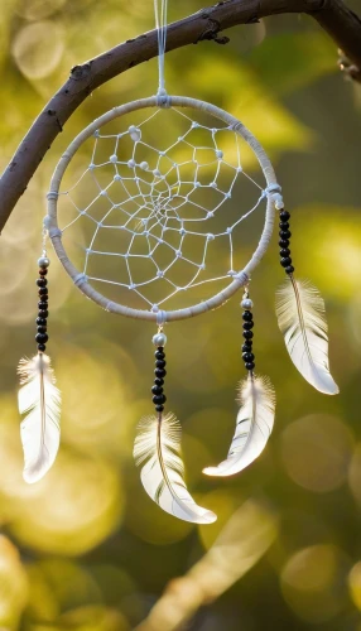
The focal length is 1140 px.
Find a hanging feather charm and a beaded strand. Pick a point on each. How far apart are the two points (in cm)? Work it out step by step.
Hanging feather charm: pixel (38, 398), depth: about 66.3 cm
Beaded strand: pixel (42, 304), depth: about 64.3 cm
Gap in the image plane: about 5.4 cm
Depth gap = 66.3 - 64.3 = 2.0 cm
Straight-line distance = sqrt(gap in the image plane^2 + depth gap^2) = sqrt(5.4^2 + 2.0^2) = 5.8 cm
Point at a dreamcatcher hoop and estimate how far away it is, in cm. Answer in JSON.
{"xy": [237, 277], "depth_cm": 63.9}
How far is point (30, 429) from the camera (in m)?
0.653
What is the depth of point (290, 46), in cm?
87.5
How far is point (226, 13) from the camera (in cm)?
63.4
